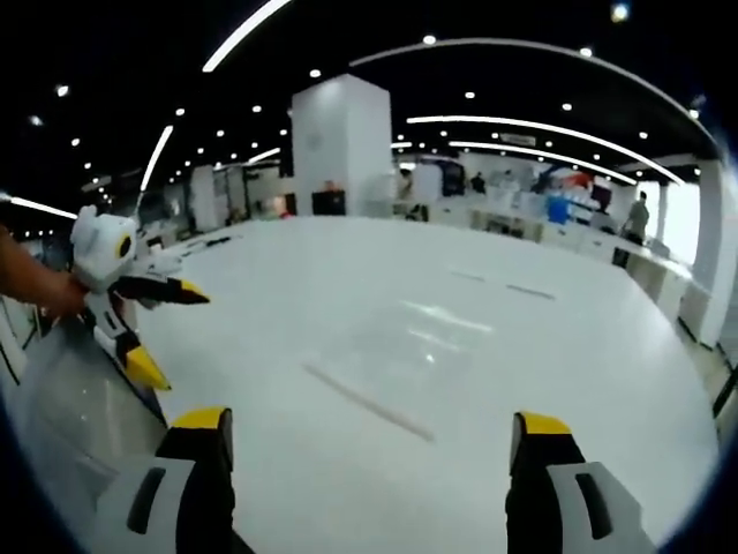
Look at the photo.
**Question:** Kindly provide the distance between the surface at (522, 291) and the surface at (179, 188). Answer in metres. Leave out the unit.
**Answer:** 5.747

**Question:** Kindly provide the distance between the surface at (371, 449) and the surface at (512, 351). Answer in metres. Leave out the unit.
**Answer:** 0.203

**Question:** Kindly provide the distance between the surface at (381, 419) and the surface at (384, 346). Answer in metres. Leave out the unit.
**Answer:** 0.104

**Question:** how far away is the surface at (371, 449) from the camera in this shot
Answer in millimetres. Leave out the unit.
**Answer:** 177

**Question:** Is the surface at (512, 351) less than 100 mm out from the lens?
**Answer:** No.

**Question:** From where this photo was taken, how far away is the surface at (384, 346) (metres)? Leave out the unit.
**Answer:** 0.295

